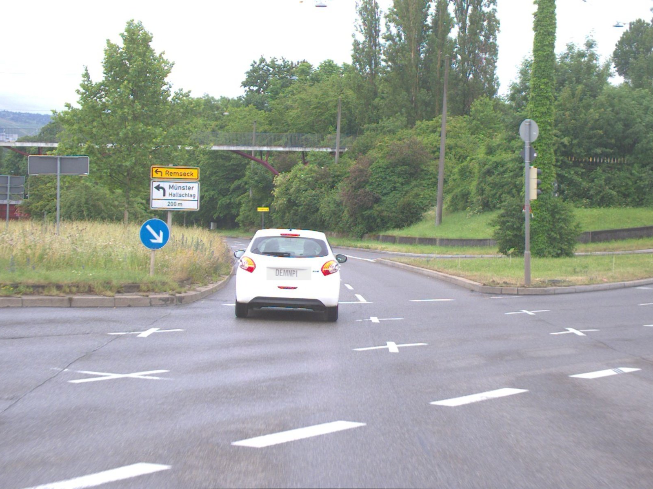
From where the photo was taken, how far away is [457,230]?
79749 mm

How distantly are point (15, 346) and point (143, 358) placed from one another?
1634mm

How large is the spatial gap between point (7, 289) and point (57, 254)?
6.51 m

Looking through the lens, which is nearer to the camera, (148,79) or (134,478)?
(134,478)

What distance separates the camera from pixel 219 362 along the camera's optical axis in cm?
1560

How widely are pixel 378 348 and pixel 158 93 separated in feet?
161

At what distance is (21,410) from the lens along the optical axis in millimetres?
11149

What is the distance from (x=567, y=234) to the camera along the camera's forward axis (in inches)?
2229

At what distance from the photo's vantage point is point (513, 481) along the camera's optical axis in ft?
28.6

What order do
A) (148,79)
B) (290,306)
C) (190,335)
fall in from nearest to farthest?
(190,335) → (290,306) → (148,79)

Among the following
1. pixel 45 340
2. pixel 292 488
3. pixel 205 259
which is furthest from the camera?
pixel 205 259

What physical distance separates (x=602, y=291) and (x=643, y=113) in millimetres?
43718

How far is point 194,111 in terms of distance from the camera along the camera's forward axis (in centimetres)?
6703

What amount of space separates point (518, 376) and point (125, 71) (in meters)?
52.8

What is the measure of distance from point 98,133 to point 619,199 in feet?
96.7

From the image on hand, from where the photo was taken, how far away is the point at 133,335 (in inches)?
730

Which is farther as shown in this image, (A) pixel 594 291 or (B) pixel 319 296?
(A) pixel 594 291

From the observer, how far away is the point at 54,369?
14.2 m

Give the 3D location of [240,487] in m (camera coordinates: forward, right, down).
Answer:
(8.22, -0.51, 1.42)

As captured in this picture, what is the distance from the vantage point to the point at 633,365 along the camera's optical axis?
676 inches

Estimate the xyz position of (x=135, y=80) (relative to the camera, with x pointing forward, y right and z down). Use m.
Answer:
(66.57, -9.12, -7.77)

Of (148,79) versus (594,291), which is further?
(148,79)

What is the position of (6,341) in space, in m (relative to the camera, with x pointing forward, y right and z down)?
(16.80, -3.86, 1.16)
